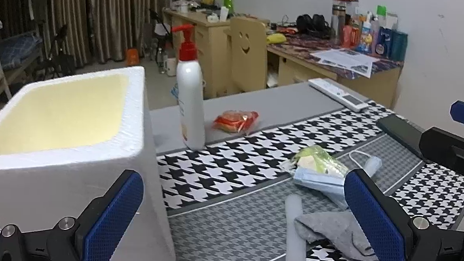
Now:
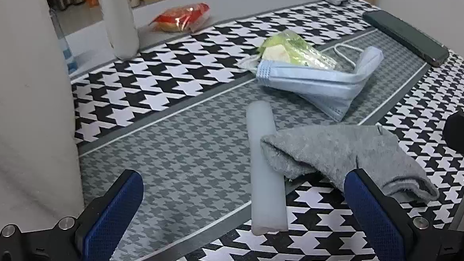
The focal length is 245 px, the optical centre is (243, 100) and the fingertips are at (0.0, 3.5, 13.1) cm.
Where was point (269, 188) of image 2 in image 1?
[296, 247]
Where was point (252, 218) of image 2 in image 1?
out of view
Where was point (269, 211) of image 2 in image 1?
[296, 259]
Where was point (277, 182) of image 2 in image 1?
[302, 243]
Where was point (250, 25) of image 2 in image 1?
[288, 132]
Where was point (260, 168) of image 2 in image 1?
[292, 235]
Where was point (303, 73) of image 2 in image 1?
[323, 179]
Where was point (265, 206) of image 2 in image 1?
[293, 256]
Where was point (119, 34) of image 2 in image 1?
[193, 132]
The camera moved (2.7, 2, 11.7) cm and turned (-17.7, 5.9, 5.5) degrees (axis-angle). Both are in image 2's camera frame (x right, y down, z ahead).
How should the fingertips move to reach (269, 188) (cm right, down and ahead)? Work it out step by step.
In image 1: (296, 247)
Lens distortion: too large to triangulate
Depth by eye ≈ 15.0 cm
Right of the camera ≈ 1.7 cm
Down from the camera ≈ 5.7 cm
Offset = (right, down, depth) − fingertips = (1.7, 5.7, 15.0) − (0.0, 3.5, 13.1) = (1.7, 2.2, 1.9) cm
If I closed now, would that point be between the fingertips? no
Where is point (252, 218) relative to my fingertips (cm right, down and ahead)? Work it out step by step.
In image 1: out of view, so can't triangulate
Depth by eye ≈ 13.7 cm
Right of the camera ≈ 0.6 cm
Down from the camera ≈ 7.2 cm
Offset = (right, down, depth) − fingertips = (0.6, 7.2, 13.7) − (0.0, 3.5, 13.1) = (0.6, 3.7, 0.6) cm
If I closed now, would that point be between the fingertips? no
